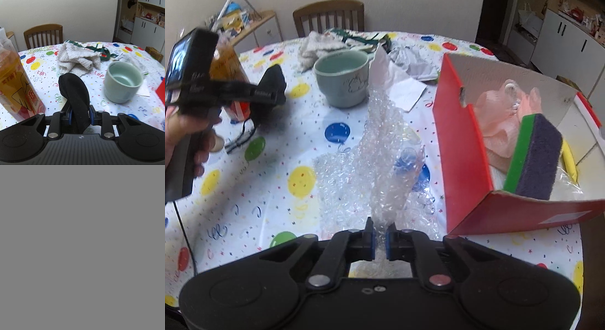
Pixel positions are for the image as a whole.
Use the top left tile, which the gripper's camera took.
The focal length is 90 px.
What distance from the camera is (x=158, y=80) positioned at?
0.978 ft

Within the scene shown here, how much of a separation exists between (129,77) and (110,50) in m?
0.247

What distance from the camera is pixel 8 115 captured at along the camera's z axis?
6.98 inches

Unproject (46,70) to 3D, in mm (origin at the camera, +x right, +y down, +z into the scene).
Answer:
(-122, -43, 308)

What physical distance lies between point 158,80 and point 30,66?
514 mm

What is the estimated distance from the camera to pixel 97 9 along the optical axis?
34.97 inches

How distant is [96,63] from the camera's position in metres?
0.304

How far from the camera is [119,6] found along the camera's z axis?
6.797 feet

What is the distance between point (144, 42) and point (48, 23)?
2.144m

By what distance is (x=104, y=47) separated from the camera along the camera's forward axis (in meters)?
0.411

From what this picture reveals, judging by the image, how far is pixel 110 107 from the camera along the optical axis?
21.4 centimetres

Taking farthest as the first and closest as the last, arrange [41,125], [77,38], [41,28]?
[77,38] > [41,28] > [41,125]

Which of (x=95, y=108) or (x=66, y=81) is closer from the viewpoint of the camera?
(x=66, y=81)

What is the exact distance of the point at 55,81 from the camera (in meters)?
0.272

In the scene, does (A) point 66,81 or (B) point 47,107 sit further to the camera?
(B) point 47,107

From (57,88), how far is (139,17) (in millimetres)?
2743

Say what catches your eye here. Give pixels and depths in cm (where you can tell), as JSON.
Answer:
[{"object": "pale green cup", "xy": [122, 81]}, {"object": "crumpled white towel", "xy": [78, 59], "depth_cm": 27.6}, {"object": "wooden chair", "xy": [43, 34], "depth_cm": 92.9}]

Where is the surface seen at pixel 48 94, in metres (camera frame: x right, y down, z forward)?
(-0.089, 0.031, 0.237)
